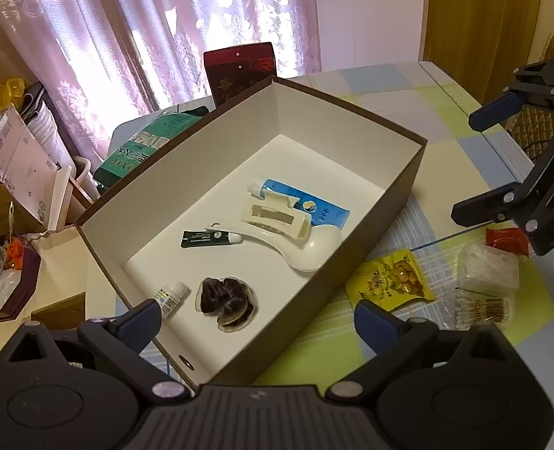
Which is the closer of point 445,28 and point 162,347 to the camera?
point 162,347

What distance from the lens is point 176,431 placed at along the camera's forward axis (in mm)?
45

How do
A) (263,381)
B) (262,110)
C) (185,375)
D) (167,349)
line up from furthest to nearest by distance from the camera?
(262,110), (263,381), (167,349), (185,375)

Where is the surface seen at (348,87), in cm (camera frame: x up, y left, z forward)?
(28.1, -14.9, 56.9)

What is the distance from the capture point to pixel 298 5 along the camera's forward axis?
1152 millimetres

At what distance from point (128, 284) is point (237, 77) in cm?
32.7

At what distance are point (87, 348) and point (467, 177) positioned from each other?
1.665 ft

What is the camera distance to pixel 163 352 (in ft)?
0.687

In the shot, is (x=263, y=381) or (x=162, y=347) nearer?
(x=162, y=347)

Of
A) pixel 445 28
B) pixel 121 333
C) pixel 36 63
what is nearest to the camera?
pixel 121 333

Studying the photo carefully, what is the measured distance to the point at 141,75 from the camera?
121.1 centimetres

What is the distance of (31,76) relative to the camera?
0.990 m

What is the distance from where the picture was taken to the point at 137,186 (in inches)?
13.31

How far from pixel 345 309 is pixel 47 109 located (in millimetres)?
1498

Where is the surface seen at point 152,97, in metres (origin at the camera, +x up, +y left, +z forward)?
(0.636, 0.611, 1.327)

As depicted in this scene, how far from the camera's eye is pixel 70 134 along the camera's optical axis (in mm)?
1306

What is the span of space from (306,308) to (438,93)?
55.5cm

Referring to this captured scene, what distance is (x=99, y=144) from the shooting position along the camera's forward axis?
1448 millimetres

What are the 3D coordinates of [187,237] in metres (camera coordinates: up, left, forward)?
(-0.016, 0.120, 0.398)

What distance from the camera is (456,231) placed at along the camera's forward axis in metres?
0.363

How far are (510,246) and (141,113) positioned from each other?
1554 mm

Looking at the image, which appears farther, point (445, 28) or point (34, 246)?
point (34, 246)

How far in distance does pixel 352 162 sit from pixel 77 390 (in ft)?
1.397
